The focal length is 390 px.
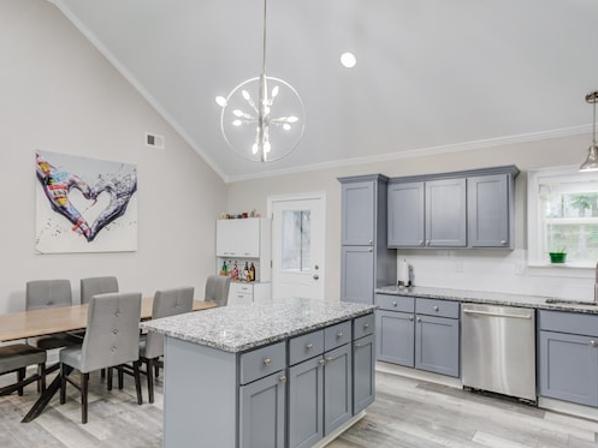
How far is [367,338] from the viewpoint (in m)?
3.04

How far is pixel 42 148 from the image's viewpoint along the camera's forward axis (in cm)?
453

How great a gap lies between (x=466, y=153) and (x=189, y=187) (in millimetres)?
3906

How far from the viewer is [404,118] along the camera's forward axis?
4308 mm

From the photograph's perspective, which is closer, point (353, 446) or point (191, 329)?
point (191, 329)

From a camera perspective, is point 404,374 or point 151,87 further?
point 151,87

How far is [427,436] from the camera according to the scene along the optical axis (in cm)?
278

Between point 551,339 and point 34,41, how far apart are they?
597 cm

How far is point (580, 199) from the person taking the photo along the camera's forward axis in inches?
147

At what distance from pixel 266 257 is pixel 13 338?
3.49 metres

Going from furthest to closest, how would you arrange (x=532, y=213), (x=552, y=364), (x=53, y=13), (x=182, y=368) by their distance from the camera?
(x=53, y=13) > (x=532, y=213) > (x=552, y=364) > (x=182, y=368)

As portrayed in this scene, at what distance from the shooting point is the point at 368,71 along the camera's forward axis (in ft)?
13.0

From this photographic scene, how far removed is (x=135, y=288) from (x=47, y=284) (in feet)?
4.07

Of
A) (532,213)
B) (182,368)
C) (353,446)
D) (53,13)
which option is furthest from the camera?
(53,13)

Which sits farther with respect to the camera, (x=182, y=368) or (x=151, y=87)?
(x=151, y=87)

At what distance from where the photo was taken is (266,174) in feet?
20.0

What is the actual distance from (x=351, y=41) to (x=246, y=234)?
10.6ft

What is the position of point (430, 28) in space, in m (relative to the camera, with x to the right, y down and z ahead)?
(1.11, -1.64, 3.32)

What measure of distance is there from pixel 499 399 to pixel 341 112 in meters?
3.36

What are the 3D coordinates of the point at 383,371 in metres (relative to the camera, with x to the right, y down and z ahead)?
(0.93, 1.63, 4.23)

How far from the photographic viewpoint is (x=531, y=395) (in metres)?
3.27

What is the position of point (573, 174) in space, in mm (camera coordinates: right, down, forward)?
(2624, -470, 3688)

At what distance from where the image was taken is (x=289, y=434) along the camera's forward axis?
7.35 feet
